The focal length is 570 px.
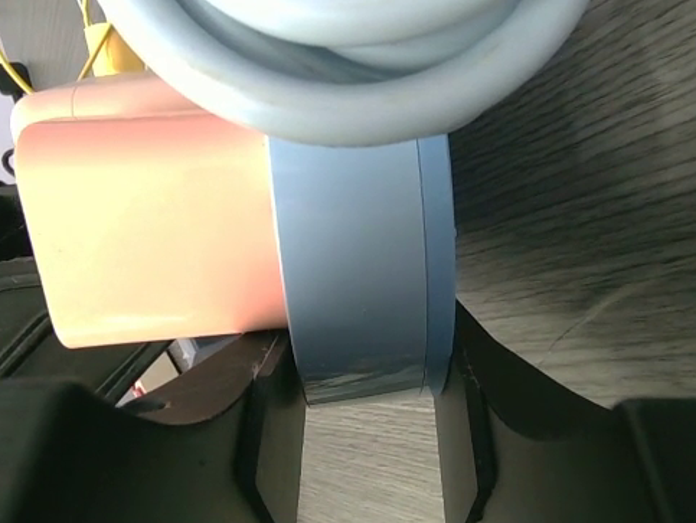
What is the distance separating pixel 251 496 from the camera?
0.08 m

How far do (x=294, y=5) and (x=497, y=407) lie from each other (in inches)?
2.19

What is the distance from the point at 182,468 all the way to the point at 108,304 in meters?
0.06

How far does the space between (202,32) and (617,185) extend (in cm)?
9.0

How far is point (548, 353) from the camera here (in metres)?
0.15

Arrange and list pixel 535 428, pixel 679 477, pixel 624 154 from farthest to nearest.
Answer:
pixel 624 154 → pixel 535 428 → pixel 679 477

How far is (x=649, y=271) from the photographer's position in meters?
0.12

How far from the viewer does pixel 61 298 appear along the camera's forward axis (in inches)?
3.97

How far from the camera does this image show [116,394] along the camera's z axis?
13.7 centimetres

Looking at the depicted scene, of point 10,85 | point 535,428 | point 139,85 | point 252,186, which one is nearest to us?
point 535,428

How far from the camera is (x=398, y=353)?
0.339ft

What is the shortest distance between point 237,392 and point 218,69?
43mm

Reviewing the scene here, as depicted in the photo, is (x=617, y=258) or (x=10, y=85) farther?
(x=10, y=85)

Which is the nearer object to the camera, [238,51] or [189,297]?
[238,51]

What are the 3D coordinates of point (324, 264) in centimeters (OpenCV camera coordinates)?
(-0.4, 0.0, 9.3)

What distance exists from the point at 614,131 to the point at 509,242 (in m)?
0.04

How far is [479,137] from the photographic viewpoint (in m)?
0.15

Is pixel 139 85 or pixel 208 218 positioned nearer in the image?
pixel 208 218

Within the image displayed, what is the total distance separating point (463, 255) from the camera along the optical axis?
16.3 cm

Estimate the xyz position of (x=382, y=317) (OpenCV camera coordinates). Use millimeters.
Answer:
(6, 10, 98)

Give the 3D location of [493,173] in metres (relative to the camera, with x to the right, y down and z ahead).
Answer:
(0.038, -0.023, 0.145)

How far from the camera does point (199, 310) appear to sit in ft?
0.33

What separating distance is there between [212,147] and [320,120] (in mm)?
31
